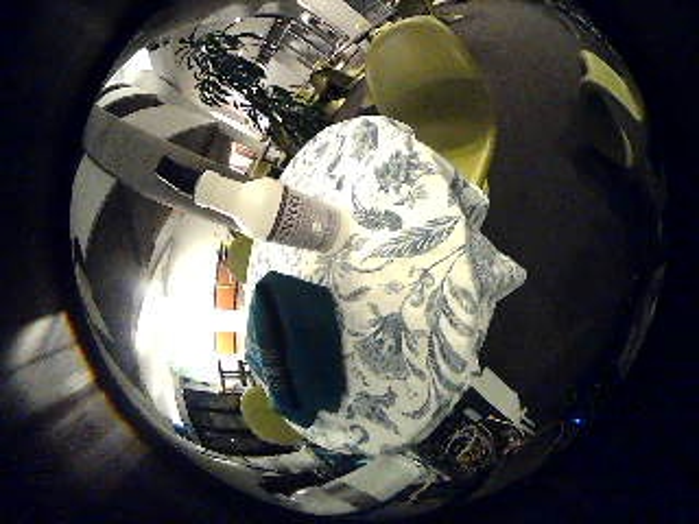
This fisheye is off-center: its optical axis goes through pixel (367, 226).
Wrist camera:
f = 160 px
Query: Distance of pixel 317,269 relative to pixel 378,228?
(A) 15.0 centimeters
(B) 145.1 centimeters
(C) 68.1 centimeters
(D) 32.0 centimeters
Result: A
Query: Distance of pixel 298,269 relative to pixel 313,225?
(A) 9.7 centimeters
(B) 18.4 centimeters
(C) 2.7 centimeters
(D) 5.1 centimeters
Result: B
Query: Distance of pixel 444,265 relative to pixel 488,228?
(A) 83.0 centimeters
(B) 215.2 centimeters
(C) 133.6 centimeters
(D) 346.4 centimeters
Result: A
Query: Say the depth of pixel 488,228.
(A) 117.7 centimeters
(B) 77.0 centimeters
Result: B
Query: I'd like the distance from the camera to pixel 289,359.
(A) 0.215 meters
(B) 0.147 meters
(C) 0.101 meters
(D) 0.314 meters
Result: B
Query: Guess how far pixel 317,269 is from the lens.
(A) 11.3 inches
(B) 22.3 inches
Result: A
